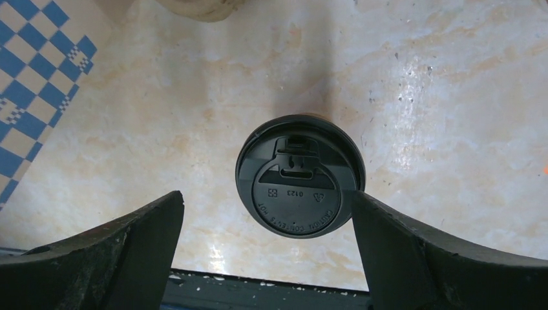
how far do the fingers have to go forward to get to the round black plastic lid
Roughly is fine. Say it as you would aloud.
One inch.
